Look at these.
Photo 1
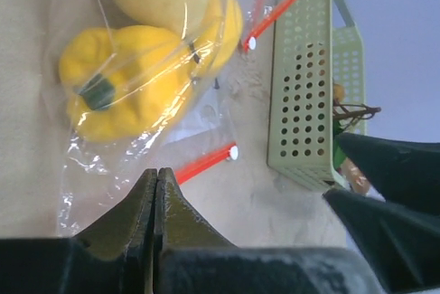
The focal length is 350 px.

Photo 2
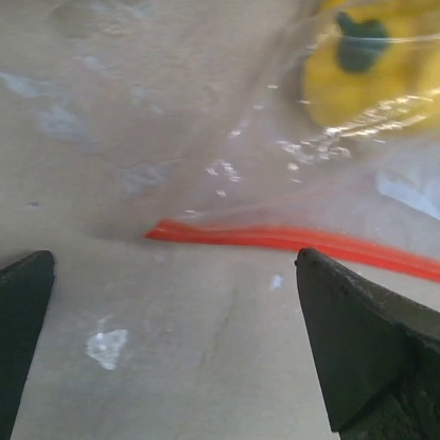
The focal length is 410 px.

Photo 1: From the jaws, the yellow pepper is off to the left as seen in the photo.
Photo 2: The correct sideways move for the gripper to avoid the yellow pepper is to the left.
